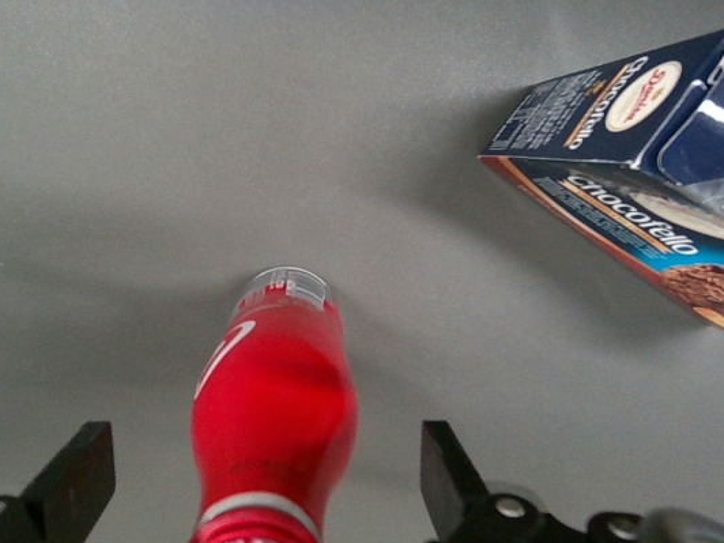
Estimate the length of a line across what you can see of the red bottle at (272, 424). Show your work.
Real size ≈ 4.5 cm
Endpoints: (193, 419), (354, 430)
Size in pixels = √((354 − 193)² + (430 − 419)²) = 161 px
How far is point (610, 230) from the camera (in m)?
0.23
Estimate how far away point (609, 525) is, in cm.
8.9
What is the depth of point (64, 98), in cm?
25.2
